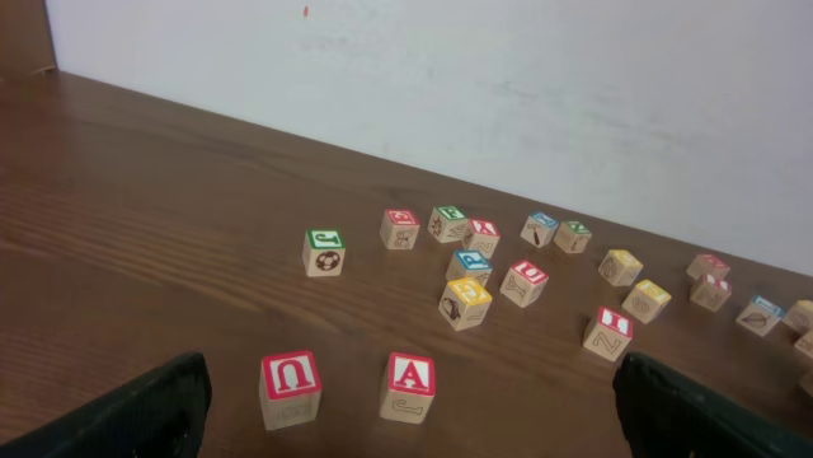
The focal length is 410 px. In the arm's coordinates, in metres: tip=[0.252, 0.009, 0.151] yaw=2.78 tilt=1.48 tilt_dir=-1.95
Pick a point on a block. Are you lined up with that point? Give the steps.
Block: at (288, 374)
Where the gripper would land if it went straight down: below the image
Offset right in the image ≈ -0.037 m
Offset up in the image ≈ 0.098 m
Image right, in the arm's axes = (cos(yaw), sin(yaw)) = (cos(2.78), sin(2.78)) = (-0.935, 0.354)
Image up, in the arm's axes = (-sin(yaw), cos(yaw)) = (-0.354, -0.935)
Move = offset right × image right + offset up × image up = -0.037 × (-0.935, 0.354) + 0.098 × (-0.354, -0.935) = (0.000, -0.105) m
New position = tip + move = (0.252, 0.009) + (0.000, -0.105) = (0.252, -0.096) m
Distance to move = √(0.000² + (-0.105)²) = 0.105 m
Lined up (within 0.02 m)? 0.105 ≥ 0.02, so no
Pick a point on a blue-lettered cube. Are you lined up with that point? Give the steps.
Blue-lettered cube: at (470, 265)
Where the gripper would land if it went straight down: below the image
Offset right in the image ≈ 0.094 m
Offset up in the image ≈ 0.248 m
Image right, in the arm's axes = (cos(yaw), sin(yaw)) = (cos(2.78), sin(2.78)) = (-0.935, 0.354)
Image up, in the arm's axes = (-sin(yaw), cos(yaw)) = (-0.354, -0.935)
Move = offset right × image right + offset up × image up = 0.094 × (-0.935, 0.354) + 0.248 × (-0.354, -0.935) = (-0.176, -0.199) m
New position = tip + move = (0.252, 0.009) + (-0.176, -0.199) = (0.076, -0.190) m
Distance to move = √((-0.176)² + (-0.199)²) = 0.266 m
Lined up (within 0.02 m)? 0.266 ≥ 0.02, so no
